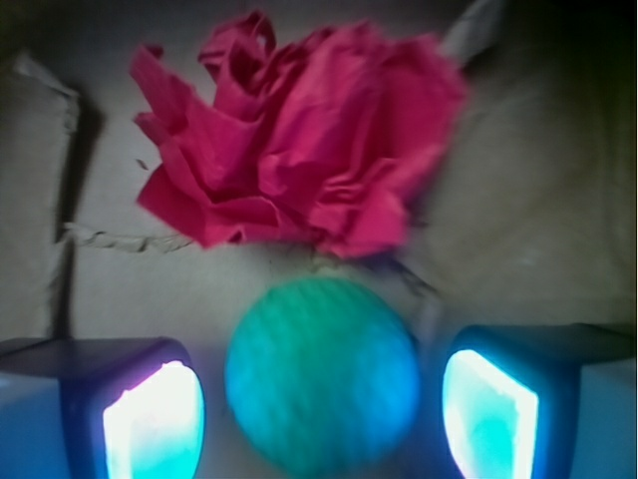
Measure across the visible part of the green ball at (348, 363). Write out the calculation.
True size: about 3.7 cm
Endpoints: (232, 410), (412, 338)
Size in the image = sqrt((412 - 232)^2 + (410 - 338)^2) = 194 px
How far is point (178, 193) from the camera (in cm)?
6.2
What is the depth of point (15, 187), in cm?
9.9
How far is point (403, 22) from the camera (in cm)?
8.5
